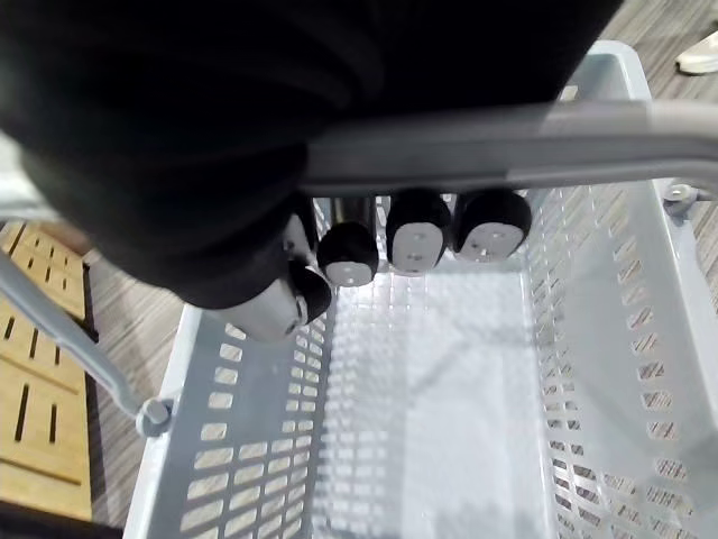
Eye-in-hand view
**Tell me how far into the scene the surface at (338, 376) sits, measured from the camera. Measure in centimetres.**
34.5

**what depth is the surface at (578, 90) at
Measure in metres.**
0.199

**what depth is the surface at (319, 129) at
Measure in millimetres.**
62

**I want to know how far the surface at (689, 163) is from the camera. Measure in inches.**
2.5

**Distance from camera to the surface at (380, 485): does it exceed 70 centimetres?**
no

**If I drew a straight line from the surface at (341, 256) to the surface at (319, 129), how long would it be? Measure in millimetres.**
34

